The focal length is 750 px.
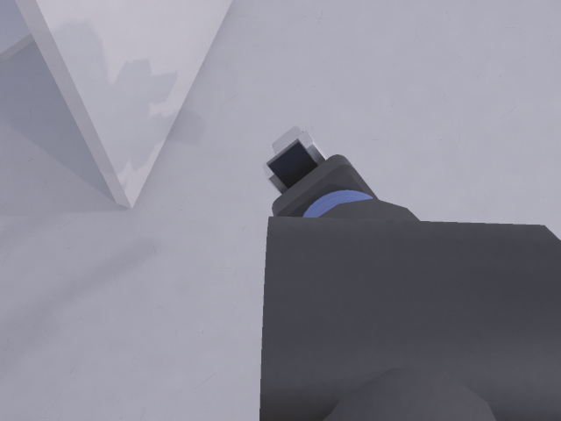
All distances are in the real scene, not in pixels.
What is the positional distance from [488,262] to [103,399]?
394 mm

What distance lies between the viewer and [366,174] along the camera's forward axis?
25.04 inches

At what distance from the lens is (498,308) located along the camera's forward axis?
238 millimetres

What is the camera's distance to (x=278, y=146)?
501 millimetres

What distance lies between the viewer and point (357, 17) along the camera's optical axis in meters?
0.697

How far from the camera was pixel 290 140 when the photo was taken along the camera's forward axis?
49.3 cm

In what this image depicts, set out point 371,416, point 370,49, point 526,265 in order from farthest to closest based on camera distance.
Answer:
point 370,49 > point 526,265 > point 371,416

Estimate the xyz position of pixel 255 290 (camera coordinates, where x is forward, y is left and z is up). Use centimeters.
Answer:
(59.6, 2.0, -6.4)

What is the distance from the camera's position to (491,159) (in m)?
0.642

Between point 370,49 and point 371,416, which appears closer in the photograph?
point 371,416

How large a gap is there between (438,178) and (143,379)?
29.2cm

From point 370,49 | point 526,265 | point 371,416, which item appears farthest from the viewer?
point 370,49

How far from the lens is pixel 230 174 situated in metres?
0.635

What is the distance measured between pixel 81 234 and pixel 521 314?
1.463 feet

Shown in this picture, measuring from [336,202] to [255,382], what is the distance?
24.4cm

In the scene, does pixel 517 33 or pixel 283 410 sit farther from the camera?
pixel 517 33

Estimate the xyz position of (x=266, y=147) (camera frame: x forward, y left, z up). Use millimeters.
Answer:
(645, 12, 54)

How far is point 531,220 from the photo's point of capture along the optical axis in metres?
0.621

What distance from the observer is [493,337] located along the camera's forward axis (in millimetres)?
235

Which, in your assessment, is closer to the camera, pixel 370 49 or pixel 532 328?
pixel 532 328

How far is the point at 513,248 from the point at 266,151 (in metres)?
0.405

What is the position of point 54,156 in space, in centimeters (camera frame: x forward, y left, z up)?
(64.0, 19.3, 4.6)

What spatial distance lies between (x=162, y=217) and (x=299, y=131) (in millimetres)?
172
